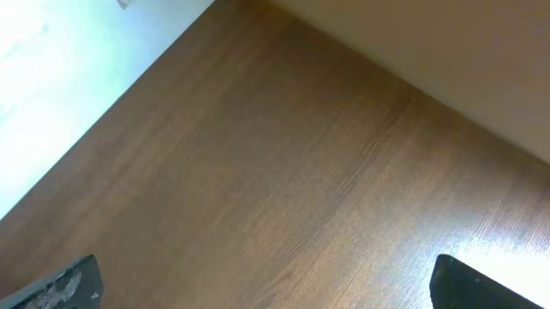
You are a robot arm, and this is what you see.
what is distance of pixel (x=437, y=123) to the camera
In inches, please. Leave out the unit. 20.9
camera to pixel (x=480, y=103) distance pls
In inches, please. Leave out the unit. 19.4
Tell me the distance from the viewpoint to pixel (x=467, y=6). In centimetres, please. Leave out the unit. 38.6
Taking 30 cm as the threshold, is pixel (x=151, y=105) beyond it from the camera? Yes
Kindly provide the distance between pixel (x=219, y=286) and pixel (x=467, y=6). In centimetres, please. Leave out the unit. 49.5
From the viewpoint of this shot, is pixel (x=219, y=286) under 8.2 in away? No
